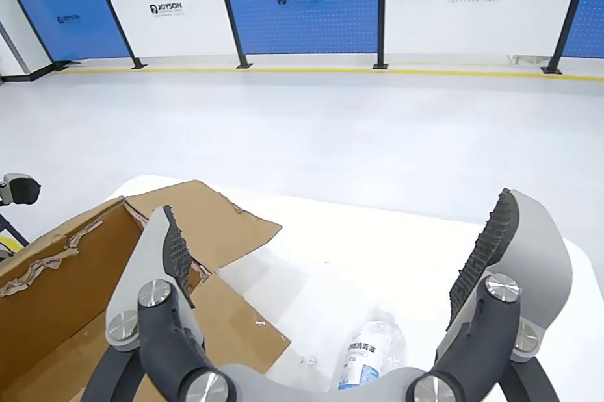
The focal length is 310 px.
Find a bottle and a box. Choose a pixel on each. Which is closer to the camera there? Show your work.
Bottle: pixel (376, 350), depth ≈ 38.8 cm
Box: pixel (21, 343), depth ≈ 43.4 cm
Compare the depths: 38.8 < 43.4
Closer to the camera: bottle
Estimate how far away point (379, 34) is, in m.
2.729
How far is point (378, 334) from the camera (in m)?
0.407
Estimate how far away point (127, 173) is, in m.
1.897
